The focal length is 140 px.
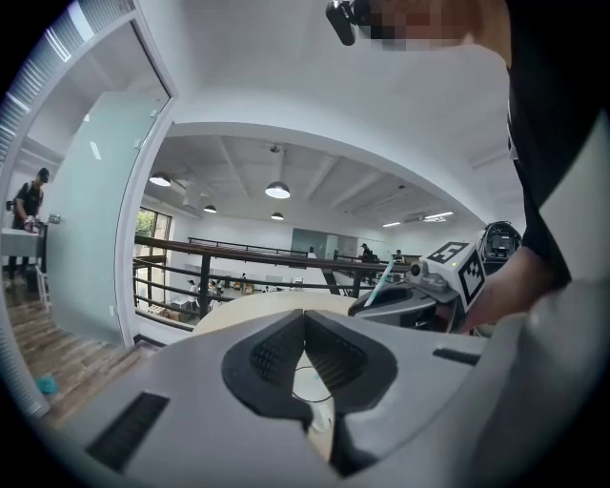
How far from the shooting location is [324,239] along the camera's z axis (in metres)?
7.047

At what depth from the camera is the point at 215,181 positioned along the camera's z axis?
4622 mm

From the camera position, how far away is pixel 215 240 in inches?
233.07

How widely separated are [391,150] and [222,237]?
21.838 ft

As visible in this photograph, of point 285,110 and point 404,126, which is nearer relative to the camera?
point 285,110

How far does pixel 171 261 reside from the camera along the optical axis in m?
4.594

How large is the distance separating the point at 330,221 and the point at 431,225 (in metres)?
4.750

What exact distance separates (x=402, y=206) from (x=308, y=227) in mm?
4323

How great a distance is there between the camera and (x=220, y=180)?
4613 mm

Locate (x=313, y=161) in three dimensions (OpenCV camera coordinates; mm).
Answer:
(246, -2327, 3834)

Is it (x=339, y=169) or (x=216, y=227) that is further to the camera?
(x=216, y=227)

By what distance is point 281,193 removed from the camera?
8.987 ft

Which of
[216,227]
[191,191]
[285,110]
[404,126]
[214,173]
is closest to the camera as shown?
[285,110]

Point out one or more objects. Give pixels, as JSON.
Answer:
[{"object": "straw", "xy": [379, 283]}, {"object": "cup", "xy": [312, 383]}]

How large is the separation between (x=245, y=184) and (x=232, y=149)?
2.094m

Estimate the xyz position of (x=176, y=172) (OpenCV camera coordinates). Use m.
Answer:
(-3.754, -2.062, 3.152)

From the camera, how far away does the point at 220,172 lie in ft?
13.551

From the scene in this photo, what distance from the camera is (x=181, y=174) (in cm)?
331.8
